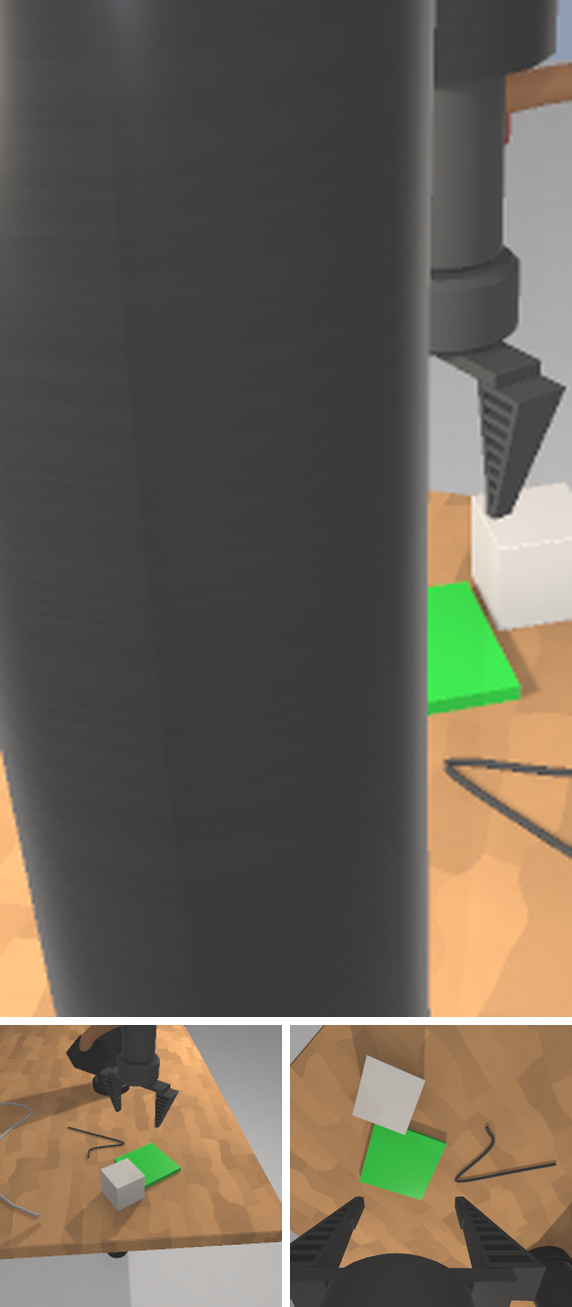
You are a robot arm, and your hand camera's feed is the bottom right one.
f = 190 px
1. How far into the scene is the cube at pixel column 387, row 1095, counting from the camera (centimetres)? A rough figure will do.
16 centimetres
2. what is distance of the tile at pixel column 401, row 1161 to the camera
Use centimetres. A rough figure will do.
23 centimetres
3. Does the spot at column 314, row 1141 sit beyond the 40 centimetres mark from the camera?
no
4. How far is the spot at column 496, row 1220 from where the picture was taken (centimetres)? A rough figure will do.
29 centimetres
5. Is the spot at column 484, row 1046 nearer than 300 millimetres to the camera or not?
yes
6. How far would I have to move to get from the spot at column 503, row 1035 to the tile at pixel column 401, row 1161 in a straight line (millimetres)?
165 millimetres
